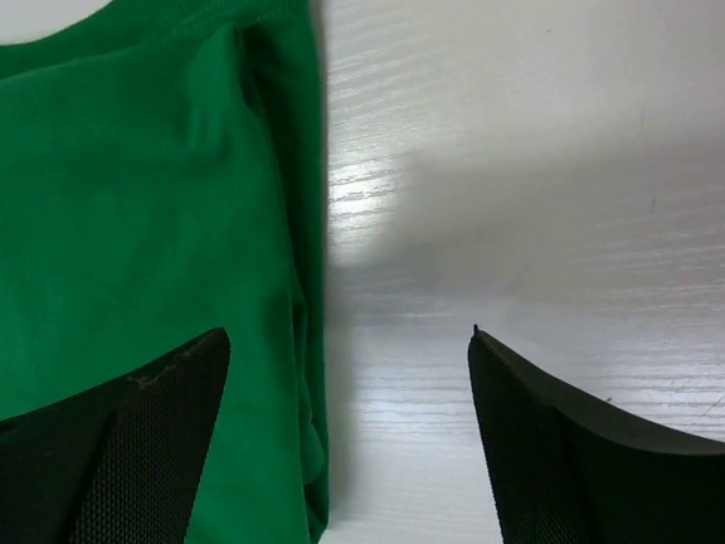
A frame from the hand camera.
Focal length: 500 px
Input: If you measured straight from pixel (190, 387) to pixel (365, 530) with a ruler, what would you get in m? Leave out the unit.
Output: 0.128
Input: So how far away from us is pixel (679, 428) in this picture in m? Leave out the unit.
Output: 0.161
Input: What depth does the camera see pixel (365, 530) at in m? Leave out the unit.
Output: 0.208
Input: Is the distance from the camera to pixel (190, 387) greater than the distance to pixel (171, 267)? Answer yes or no.
Output: No.
Input: What is the direct line distance between pixel (679, 428) and pixel (398, 8) in m? Leave out the unit.
Output: 0.164
Input: between pixel (97, 112) and pixel (394, 423) which is further from camera
Output: pixel (394, 423)
